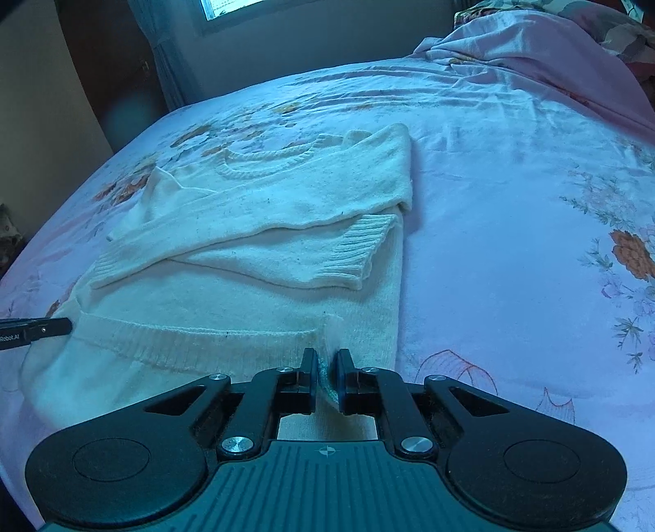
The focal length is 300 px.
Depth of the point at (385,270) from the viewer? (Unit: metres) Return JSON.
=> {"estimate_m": 0.204}
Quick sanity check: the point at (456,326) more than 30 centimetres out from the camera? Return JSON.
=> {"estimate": false}
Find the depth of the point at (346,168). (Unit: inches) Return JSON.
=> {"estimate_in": 12.4}
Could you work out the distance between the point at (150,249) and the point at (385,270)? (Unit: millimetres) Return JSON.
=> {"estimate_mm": 250}
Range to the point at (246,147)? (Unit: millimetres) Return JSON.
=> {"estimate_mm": 459}
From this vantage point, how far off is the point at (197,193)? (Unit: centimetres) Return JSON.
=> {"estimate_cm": 36.9}
